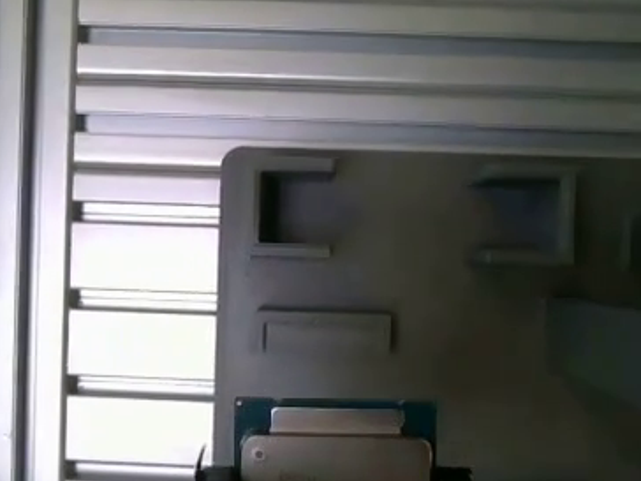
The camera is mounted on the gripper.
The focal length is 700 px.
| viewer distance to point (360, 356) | 12 inches |
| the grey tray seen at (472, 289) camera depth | 12 inches |
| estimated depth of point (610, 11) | 13 inches |
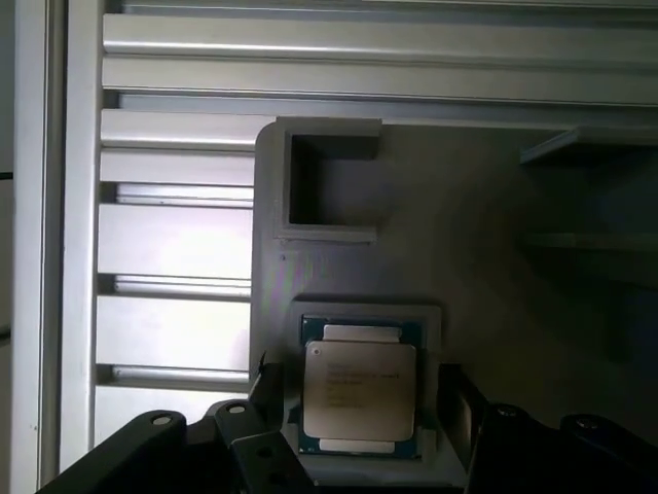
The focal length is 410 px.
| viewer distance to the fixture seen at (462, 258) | 6 inches |
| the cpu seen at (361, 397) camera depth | 6 inches |
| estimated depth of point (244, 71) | 7 inches |
